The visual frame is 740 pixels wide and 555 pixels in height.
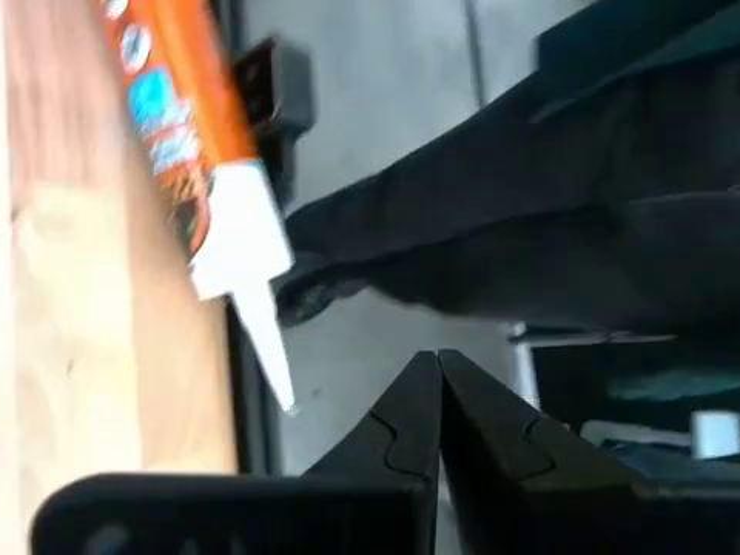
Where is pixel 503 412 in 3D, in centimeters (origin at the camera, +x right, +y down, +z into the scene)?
(2.0, 2.0, 7.3)

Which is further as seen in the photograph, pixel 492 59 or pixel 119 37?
pixel 492 59

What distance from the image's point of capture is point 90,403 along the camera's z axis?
24.1 cm

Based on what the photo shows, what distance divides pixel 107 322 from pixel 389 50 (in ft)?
5.04

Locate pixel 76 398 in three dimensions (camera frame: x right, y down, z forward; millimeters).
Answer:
(-140, 58, 237)

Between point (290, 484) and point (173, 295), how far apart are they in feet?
0.87

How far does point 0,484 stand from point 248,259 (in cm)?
14.3

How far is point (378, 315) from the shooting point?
4.430 ft

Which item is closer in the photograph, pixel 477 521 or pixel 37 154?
pixel 477 521

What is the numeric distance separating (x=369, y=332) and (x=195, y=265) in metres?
1.10

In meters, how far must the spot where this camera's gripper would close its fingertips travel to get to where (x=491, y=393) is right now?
0.03

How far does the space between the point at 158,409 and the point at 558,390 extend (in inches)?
54.38

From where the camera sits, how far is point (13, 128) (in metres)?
0.23

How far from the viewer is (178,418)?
27.0 centimetres

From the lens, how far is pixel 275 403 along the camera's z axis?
0.31 metres

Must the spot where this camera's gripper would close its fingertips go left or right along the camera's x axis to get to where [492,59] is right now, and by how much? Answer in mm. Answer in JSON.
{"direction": "right", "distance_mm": 455}

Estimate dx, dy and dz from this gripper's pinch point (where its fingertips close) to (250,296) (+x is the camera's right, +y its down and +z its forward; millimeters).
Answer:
(-71, -11, 144)

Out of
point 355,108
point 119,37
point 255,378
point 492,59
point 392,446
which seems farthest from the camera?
point 492,59

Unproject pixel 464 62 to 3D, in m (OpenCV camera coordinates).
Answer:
(0.361, -0.817, 1.897)

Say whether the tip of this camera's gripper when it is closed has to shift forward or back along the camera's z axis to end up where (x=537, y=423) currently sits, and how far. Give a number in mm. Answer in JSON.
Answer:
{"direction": "back", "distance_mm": 41}

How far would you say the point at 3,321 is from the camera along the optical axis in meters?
0.22

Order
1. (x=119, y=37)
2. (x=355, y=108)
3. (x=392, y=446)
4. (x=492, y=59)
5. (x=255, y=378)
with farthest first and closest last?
(x=492, y=59) > (x=355, y=108) > (x=255, y=378) > (x=119, y=37) > (x=392, y=446)

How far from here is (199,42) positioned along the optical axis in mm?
234

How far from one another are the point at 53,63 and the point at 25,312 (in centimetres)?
12.4

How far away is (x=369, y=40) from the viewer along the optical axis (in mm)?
1516

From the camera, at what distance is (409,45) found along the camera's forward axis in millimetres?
1661

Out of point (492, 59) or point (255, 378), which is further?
point (492, 59)
